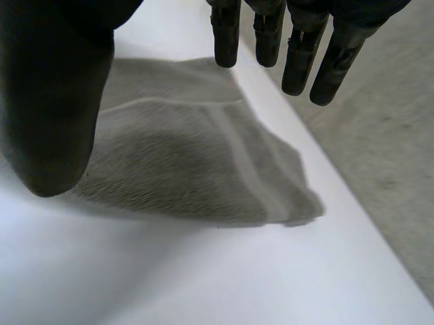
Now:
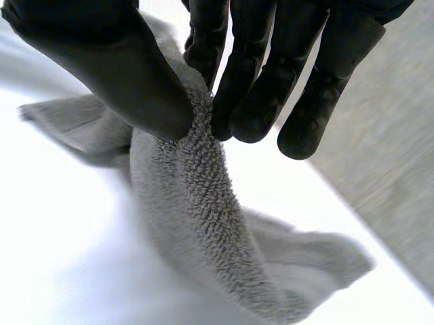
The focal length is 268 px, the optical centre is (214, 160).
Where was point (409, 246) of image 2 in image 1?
[348, 158]
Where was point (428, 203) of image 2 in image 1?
[370, 119]
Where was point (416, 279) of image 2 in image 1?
[348, 185]
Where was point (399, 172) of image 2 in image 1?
[351, 92]
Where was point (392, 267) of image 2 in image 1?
[330, 174]
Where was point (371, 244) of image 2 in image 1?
[316, 155]
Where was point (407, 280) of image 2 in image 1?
[340, 185]
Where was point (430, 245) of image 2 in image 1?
[364, 156]
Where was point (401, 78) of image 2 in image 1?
out of view
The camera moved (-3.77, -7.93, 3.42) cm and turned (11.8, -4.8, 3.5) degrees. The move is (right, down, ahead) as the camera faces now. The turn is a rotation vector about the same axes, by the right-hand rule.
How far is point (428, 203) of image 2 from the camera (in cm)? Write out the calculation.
Same point in image 1: (370, 119)
Lens distortion: small
Without the rotation = (370, 119) rotated by (-11.8, 4.8, -3.5) degrees = (398, 163)
Shift in y = 163 - 203 = -40 px
Pixels from centre = 163 - 160 = 3 px
Depth = (focal length * move down - pixels from centre * move ahead) / shift = (268 * (-7.93) - 3 * 3.42) / (-40) = (-2125.24 - 10.26) / (-40) = -2135.5 / (-40) = 53.4 cm
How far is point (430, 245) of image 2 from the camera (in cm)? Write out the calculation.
Same point in image 1: (364, 156)
Lens distortion: small
Without the rotation = (364, 156) rotated by (-11.8, 4.8, -3.5) degrees = (399, 202)
Shift in y = 202 - 245 = -43 px
Pixels from centre = 202 - 160 = 42 px
Depth = (focal length * move down - pixels from centre * move ahead) / shift = (268 * (-7.93) - 42 * 3.42) / (-43) = (-2125.24 - 143.64) / (-43) = -2268.88 / (-43) = 52.8 cm
